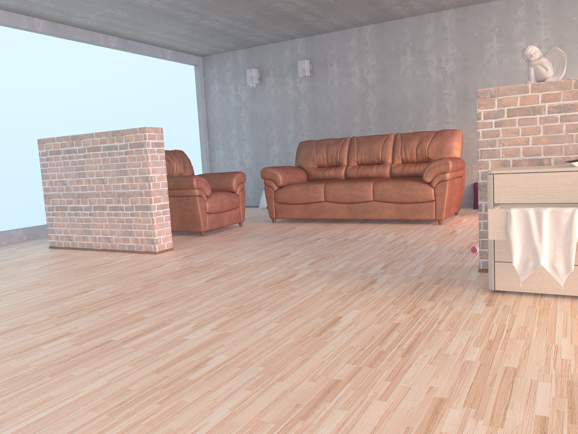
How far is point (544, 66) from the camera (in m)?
2.683
